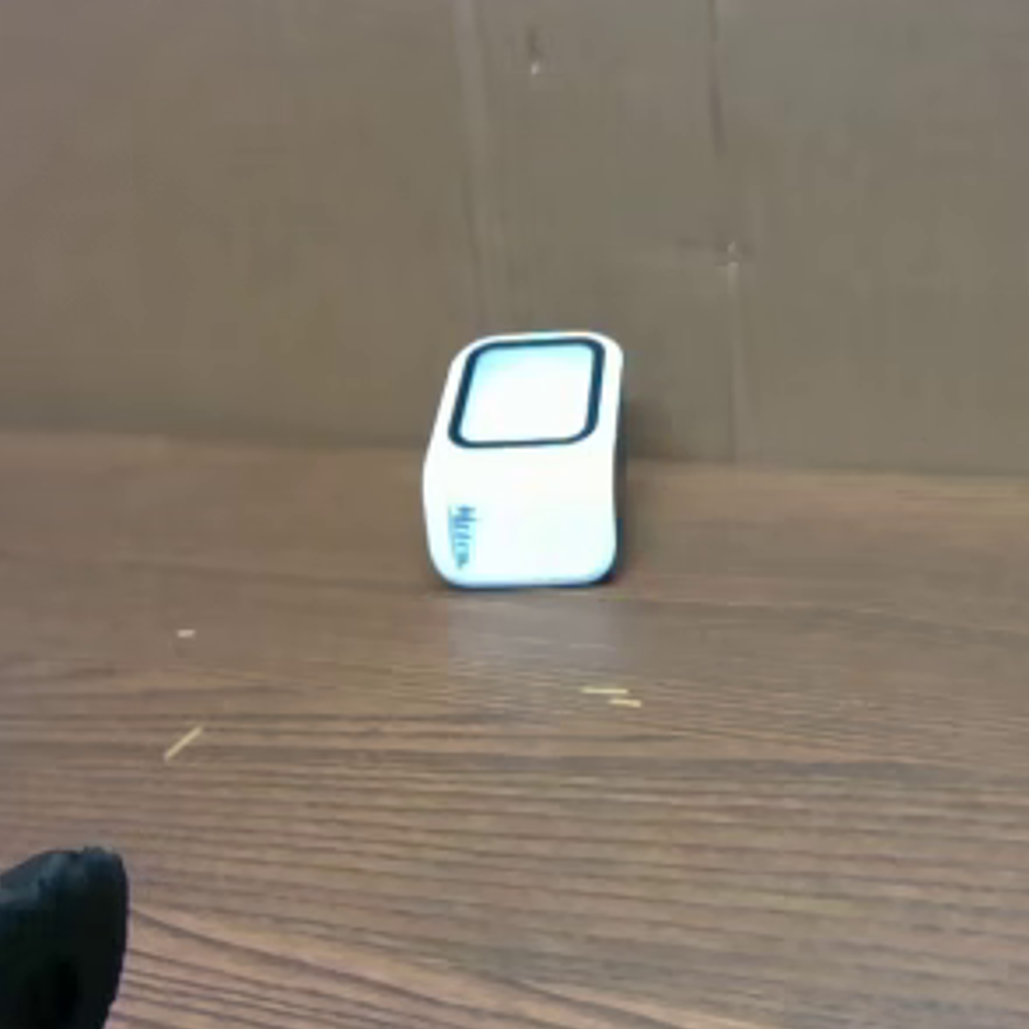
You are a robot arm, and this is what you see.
Q1. Does the white square barcode scanner measure less than 19 centimetres from side to side? Return a boolean.
A1. true

